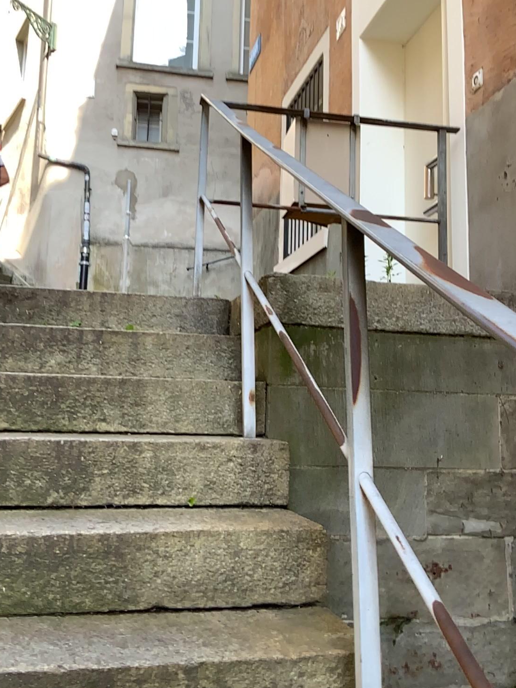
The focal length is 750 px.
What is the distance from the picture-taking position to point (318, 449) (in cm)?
234

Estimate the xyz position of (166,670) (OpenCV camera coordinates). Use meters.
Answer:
(-0.15, 0.54, 1.28)

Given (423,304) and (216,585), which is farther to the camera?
(423,304)

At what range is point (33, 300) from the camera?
2.71 meters

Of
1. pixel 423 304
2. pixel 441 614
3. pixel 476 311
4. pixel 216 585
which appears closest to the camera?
pixel 476 311

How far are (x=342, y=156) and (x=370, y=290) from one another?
116 cm

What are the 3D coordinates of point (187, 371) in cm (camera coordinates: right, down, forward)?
(-23, 9, 246)

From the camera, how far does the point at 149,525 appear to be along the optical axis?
5.34 feet

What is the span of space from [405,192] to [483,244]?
1.68m

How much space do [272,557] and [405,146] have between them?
383 centimetres

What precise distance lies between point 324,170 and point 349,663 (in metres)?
2.53

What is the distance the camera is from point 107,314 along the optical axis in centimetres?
275

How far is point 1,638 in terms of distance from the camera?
1344 mm

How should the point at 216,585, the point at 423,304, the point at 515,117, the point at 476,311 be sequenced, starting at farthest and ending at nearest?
1. the point at 515,117
2. the point at 423,304
3. the point at 216,585
4. the point at 476,311

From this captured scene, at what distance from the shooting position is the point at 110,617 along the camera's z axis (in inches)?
58.9

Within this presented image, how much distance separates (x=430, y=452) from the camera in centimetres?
240

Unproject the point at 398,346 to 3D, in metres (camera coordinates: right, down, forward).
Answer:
(0.46, 0.01, 2.42)

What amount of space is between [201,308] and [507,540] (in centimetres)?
134

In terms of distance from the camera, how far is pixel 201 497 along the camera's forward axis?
193 cm

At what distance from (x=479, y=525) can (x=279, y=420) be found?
738 mm

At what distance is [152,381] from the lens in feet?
7.74
